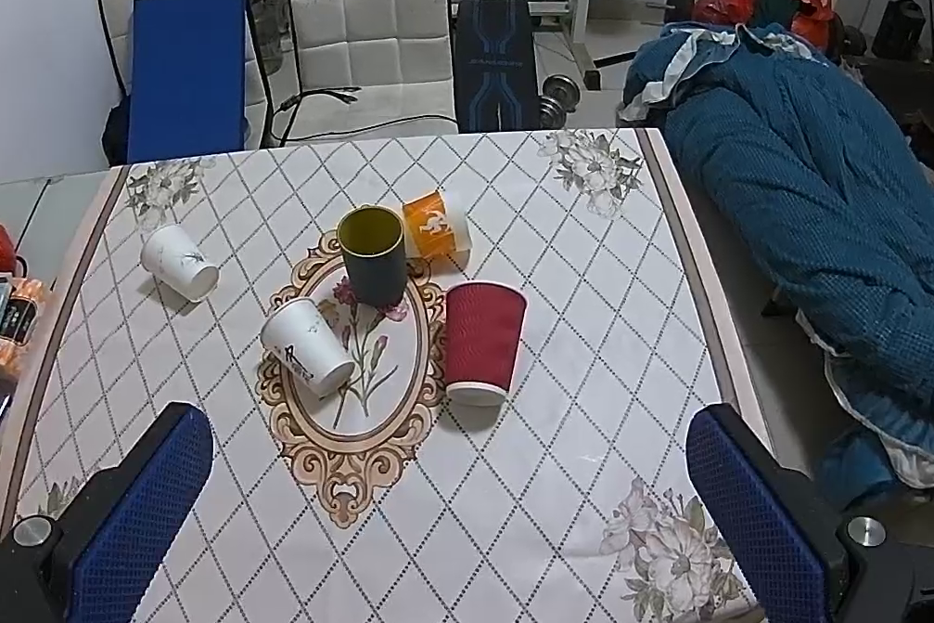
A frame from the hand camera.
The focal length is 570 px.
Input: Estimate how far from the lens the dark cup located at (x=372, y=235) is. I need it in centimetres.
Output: 61.9 centimetres
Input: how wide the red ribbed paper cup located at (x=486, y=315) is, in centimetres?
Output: 7.2 centimetres
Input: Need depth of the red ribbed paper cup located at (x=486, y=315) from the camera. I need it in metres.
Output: 0.560 metres
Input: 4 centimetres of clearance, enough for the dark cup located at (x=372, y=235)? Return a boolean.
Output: false
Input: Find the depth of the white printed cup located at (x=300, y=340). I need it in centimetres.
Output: 56.1 centimetres
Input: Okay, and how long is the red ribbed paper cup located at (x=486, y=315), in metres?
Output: 0.122 metres
